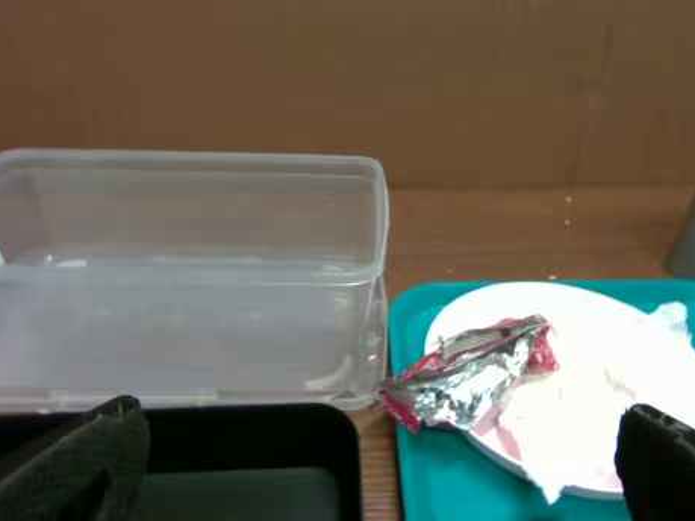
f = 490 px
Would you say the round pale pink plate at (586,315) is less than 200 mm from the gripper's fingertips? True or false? false
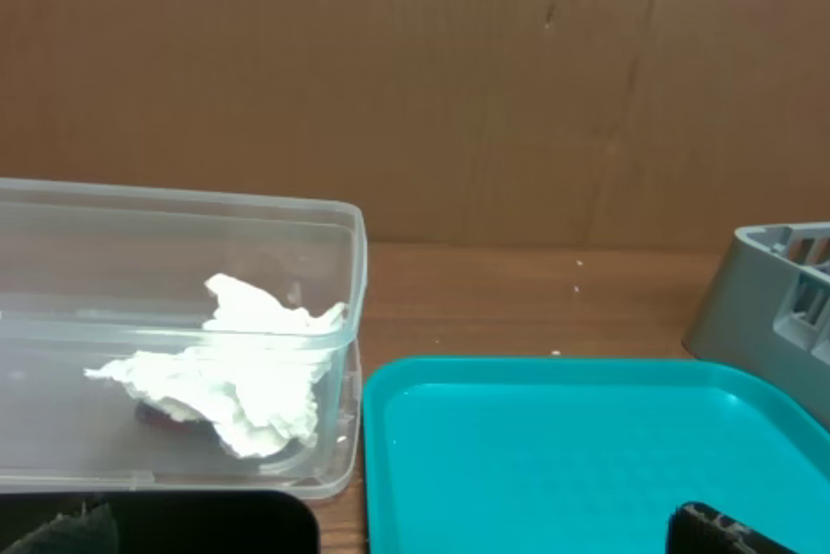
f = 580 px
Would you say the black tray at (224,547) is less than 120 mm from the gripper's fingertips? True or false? false
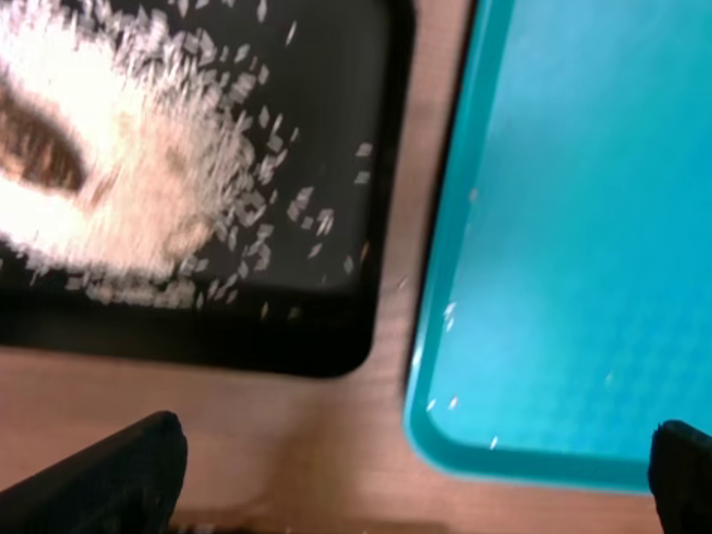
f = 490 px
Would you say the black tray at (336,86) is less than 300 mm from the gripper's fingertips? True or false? true
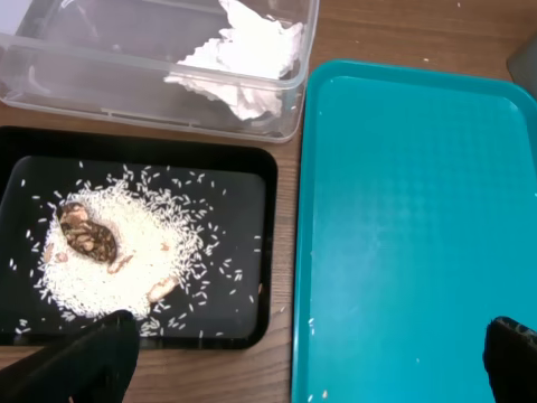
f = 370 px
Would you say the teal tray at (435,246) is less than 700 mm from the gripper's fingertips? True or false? true
